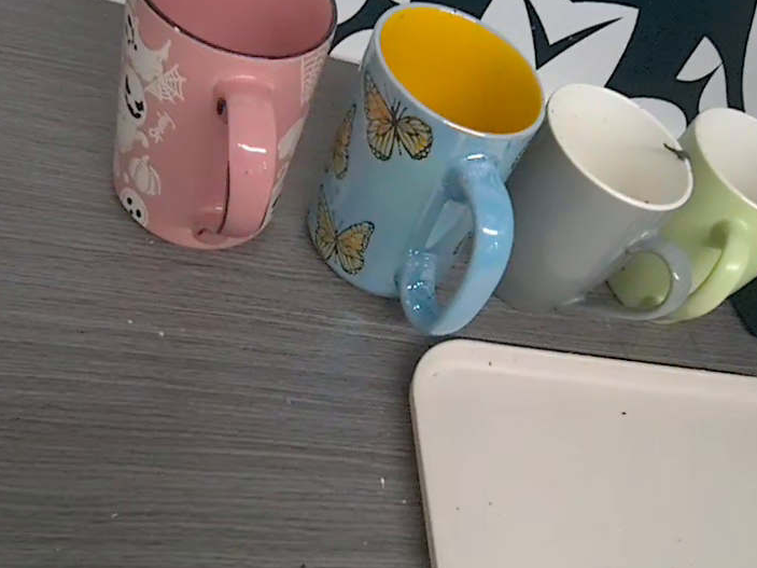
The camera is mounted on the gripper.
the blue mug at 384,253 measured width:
8.5 centimeters
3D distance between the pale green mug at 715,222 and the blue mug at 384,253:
17.5 centimeters
